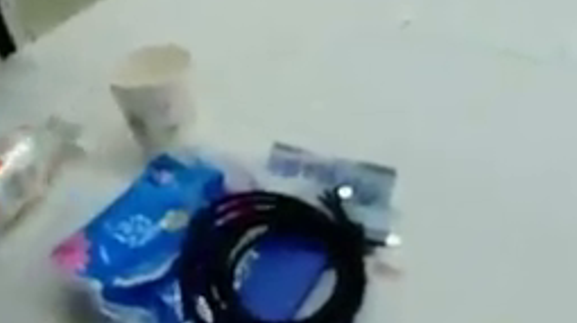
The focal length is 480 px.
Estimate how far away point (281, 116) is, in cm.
43.9
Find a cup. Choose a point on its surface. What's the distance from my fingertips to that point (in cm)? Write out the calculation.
Where the fingertips would meet: pixel (290, 315), depth ≈ 12.8 cm
Cup: pixel (154, 129), depth ≈ 37.6 cm
Forward = object depth - fingertip depth = 37.6 - 12.8 = 24.8 cm
Right of the fingertips ≈ -8.8 cm
Down from the fingertips ≈ -4.9 cm
Distance = √(forward² + right² + down²) = √(24.8² + (-8.8)² + (-4.9)²) = 26.8 cm
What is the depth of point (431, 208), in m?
0.325
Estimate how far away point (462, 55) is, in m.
0.495
